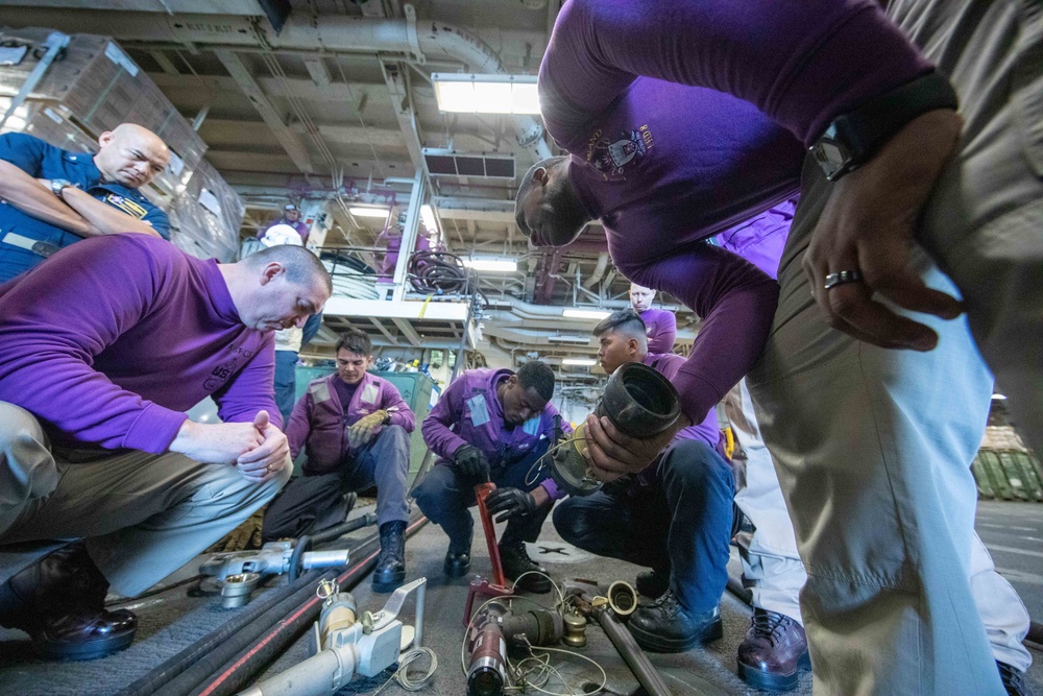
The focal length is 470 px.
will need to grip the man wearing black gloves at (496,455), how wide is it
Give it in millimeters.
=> 528 mm wide.
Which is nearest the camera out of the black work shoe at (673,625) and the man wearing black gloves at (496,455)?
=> the black work shoe
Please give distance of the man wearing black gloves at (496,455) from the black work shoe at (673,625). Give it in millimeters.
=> That's roughly 1054 mm.
